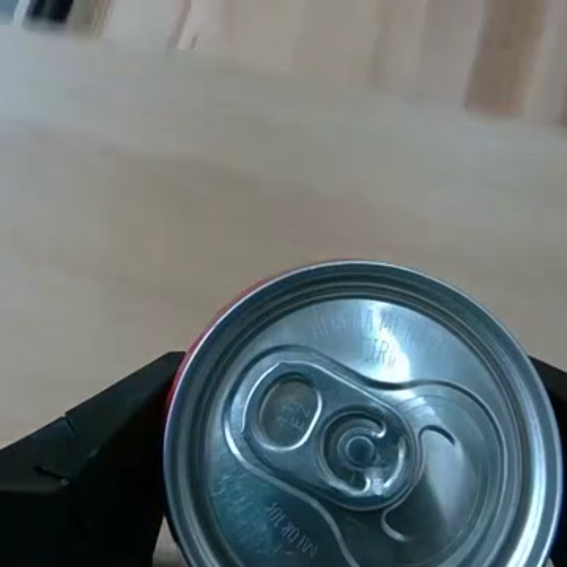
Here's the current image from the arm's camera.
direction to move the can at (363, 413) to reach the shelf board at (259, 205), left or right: left
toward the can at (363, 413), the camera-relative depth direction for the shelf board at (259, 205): closer
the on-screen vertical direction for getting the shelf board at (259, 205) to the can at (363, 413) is down
